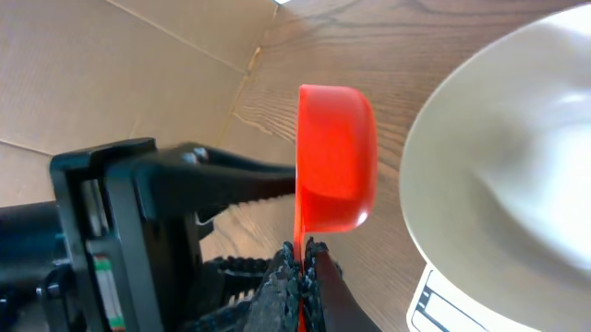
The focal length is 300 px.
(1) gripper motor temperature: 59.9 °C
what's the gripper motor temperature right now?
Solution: the gripper motor is at 59.9 °C.
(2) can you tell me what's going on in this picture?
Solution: a black robot gripper is holding a bright red-orange object next to a white dish on a wooden surface.
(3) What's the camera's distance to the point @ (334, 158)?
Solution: 10 centimeters
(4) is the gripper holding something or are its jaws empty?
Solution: it's holding something.
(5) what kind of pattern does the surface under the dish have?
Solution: brown wood grain
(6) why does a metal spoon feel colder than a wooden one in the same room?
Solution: metal conducts heat away from your hand faster than wood does.
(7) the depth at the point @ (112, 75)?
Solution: 71 centimeters
